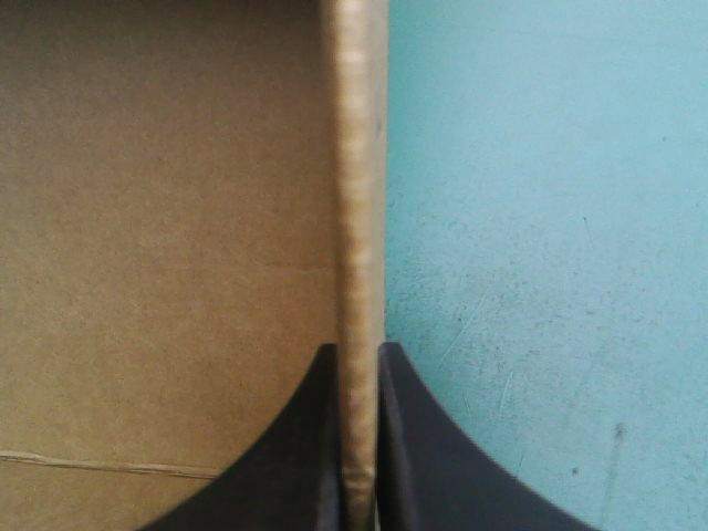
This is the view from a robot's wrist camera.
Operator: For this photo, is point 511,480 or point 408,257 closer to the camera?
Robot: That would be point 511,480.
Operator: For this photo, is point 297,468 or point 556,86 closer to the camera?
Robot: That would be point 297,468.
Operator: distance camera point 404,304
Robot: That's 401 millimetres.
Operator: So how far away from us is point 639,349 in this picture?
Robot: The camera is 363 millimetres from point 639,349.
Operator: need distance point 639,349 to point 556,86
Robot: Looks like 214 millimetres.
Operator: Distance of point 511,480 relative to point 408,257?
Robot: Close to 344 millimetres.
